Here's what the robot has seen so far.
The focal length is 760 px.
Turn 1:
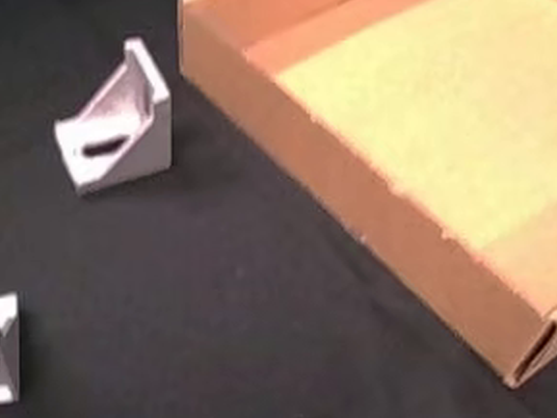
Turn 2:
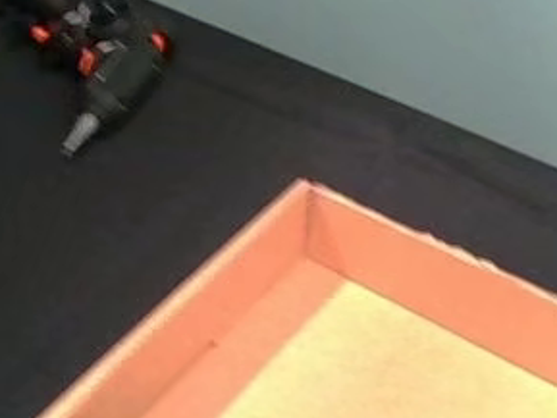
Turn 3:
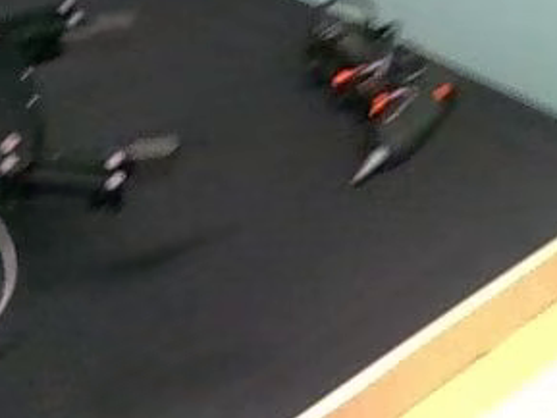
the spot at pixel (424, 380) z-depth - 321 millimetres.
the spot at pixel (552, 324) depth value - 367 millimetres.
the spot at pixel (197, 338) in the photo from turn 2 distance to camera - 286 millimetres.
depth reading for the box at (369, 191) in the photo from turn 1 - 279 millimetres.
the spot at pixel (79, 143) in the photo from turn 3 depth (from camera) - 497 millimetres.
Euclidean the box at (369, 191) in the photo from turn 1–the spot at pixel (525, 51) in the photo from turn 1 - 154 millimetres.
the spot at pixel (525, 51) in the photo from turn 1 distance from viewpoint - 385 millimetres.
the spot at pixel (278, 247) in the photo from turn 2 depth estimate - 318 millimetres.
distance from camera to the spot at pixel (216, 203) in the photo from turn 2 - 369 millimetres.
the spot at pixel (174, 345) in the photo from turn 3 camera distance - 355 millimetres.
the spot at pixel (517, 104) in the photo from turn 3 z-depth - 527 millimetres.
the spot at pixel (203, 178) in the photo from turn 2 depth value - 382 millimetres.
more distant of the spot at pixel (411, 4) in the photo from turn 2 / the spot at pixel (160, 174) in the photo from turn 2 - The spot at pixel (411, 4) in the photo from turn 2.
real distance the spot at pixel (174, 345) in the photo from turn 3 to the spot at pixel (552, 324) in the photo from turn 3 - 179 millimetres.
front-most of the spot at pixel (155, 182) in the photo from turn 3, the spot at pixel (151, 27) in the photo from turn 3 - The spot at pixel (155, 182) in the photo from turn 3.
